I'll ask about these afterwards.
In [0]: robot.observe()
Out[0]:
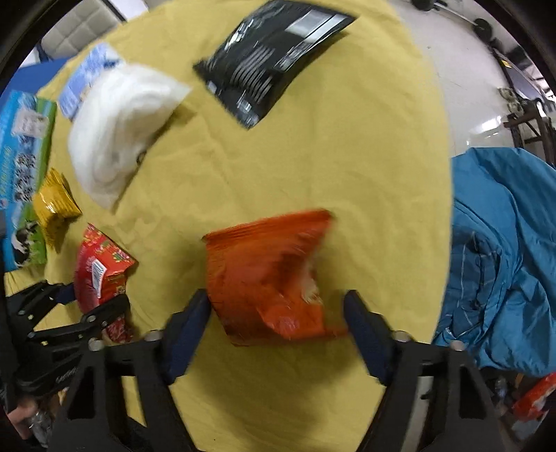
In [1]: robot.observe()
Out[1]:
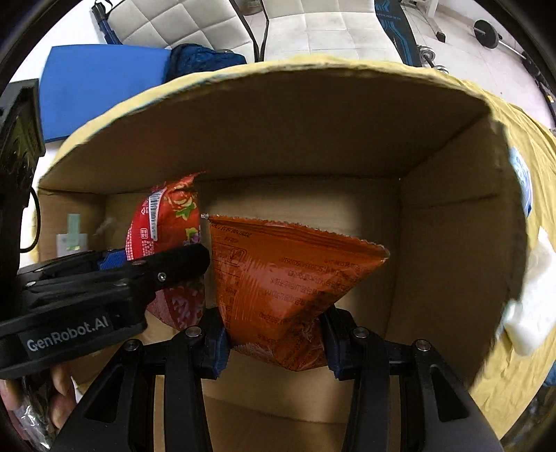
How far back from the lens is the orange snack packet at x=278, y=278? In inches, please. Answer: 2.7 in
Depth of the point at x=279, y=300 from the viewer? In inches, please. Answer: 2.7 in
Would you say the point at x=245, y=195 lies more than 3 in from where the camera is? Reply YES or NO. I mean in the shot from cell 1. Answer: YES
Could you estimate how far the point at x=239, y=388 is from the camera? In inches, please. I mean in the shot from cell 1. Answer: 7.2 in
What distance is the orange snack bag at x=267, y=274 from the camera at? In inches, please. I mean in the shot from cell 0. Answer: 4.3 in
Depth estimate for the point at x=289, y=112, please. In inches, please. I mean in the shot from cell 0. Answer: 4.7 in
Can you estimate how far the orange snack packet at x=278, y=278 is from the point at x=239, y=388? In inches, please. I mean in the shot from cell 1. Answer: 7.4 in
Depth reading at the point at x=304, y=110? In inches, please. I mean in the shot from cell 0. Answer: 4.7 in
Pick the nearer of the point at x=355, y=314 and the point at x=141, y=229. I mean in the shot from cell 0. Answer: the point at x=355, y=314
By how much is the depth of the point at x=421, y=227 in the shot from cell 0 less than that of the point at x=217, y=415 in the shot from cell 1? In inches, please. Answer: 1.8 in
